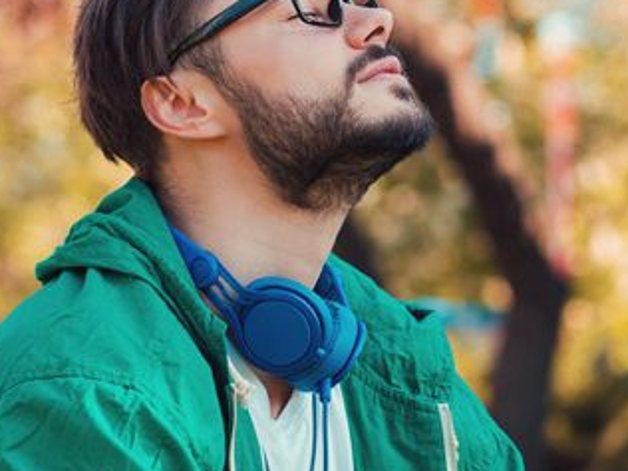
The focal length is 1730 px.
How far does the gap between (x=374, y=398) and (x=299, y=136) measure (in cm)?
39

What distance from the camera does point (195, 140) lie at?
96.8 inches

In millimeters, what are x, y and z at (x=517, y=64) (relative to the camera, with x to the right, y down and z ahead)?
(2032, -1707, 17176)

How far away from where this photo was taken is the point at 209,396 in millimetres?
2139

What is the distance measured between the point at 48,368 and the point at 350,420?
586 millimetres

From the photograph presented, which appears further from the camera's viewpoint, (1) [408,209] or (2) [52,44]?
(1) [408,209]

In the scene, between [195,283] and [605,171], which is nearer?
[195,283]

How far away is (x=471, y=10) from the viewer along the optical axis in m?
10.4

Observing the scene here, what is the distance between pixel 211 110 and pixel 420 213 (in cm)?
1521

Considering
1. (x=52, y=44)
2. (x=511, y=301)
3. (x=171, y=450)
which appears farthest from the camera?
(x=52, y=44)

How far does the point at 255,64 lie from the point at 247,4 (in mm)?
84

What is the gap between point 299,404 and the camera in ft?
7.93

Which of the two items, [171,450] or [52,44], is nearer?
[171,450]

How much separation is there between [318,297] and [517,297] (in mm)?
5798

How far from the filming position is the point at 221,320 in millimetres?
2239

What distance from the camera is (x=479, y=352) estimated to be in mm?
17347

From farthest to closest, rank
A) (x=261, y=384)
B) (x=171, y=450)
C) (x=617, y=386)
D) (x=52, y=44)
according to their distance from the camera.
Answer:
(x=617, y=386), (x=52, y=44), (x=261, y=384), (x=171, y=450)

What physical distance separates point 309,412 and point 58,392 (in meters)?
0.53

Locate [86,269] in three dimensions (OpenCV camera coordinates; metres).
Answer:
(-0.29, 0.04, 2.20)

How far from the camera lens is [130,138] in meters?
2.55

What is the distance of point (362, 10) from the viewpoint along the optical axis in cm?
251

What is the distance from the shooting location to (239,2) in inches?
96.1

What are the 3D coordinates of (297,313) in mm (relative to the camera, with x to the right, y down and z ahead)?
(-22, 102, 2285)
